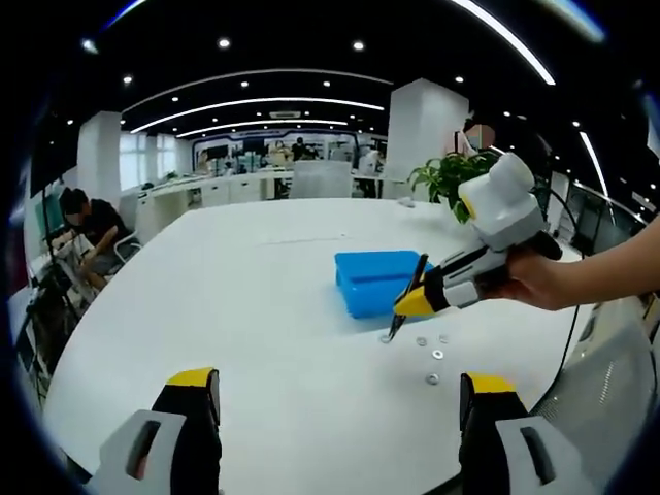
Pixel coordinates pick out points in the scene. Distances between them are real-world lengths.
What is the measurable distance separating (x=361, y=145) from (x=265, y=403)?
5715 mm

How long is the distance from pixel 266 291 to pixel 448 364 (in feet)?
1.025

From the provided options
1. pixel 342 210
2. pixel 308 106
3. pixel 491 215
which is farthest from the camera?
pixel 308 106

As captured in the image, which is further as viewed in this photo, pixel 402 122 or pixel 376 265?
pixel 402 122

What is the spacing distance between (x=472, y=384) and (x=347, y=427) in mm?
150

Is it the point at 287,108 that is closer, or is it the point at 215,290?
the point at 215,290

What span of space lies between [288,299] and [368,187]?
3.587 m

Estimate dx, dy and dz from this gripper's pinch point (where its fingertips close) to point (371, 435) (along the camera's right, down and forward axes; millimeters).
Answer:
(27, 106, 47)

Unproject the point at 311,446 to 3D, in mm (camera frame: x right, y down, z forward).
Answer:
(-27, 168, 151)

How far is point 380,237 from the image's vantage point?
62.8 cm

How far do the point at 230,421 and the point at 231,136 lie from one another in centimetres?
601.0

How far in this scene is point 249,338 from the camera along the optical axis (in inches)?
10.54

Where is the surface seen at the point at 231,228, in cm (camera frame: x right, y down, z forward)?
(-36.5, -12.5, 65.6)

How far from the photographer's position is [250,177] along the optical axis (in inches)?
86.31

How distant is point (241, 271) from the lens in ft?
1.385

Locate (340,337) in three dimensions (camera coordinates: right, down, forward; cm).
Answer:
(0.0, 9.8, 28.5)

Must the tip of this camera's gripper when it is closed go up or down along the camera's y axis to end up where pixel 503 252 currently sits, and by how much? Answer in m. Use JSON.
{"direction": "up", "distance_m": 0.071}

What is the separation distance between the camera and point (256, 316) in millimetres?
309

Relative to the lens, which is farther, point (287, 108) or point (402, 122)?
point (287, 108)

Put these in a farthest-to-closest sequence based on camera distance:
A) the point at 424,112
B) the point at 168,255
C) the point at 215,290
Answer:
the point at 424,112 > the point at 168,255 > the point at 215,290

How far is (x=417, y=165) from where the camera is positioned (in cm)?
248.6

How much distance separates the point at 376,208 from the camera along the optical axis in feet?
3.164

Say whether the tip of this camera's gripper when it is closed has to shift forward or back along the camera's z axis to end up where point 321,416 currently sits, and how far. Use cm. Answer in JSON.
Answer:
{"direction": "forward", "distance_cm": 6.6}

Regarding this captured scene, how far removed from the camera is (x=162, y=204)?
2.067 m

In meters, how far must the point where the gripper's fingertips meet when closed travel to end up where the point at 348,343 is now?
0.165

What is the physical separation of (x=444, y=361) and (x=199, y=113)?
223.41 inches

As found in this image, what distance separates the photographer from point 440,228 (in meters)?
0.771
